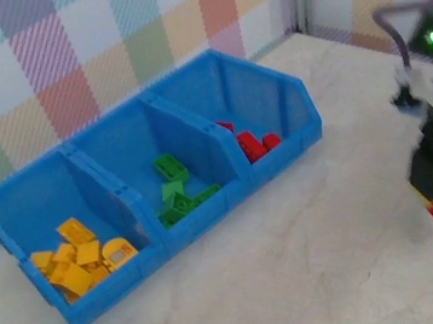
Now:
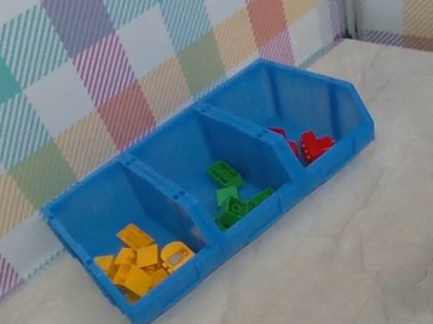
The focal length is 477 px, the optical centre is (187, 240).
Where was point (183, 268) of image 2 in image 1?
[125, 267]
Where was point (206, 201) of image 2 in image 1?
[150, 196]
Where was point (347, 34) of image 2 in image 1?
[298, 29]
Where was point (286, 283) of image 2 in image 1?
[230, 283]
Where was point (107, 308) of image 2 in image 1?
[44, 308]
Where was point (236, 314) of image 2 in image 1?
[179, 315]
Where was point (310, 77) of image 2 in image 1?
[259, 71]
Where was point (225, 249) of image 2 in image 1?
[169, 247]
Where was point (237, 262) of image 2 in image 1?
[182, 261]
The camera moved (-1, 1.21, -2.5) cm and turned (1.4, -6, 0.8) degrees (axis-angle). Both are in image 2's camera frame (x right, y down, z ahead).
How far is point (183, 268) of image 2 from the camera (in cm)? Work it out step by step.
Match in image 1: (125, 267)
Lens distortion: small
With the camera's turn undone = (125, 267) rotated by (-1.4, 6, -0.8) degrees = (176, 279)
Shift in y = 279 - 268 = 11 px
Pixels from centre = 279 - 240 = 39 px
Depth = (focal length × move down - pixels from centre × move ahead) / shift = (477 × 1.21 - 39 × (-2.5)) / 11 = (577.17 - (-97.5)) / 11 = 674.67 / 11 = 61.3 cm
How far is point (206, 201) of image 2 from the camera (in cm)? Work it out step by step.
Match in image 1: (150, 196)
Lens distortion: small
With the camera's turn undone = (150, 196) rotated by (-1.4, 6, -0.8) degrees = (200, 208)
Shift in y = 208 - 201 = 7 px, too small to triangulate
Depth ≈ 77.8 cm
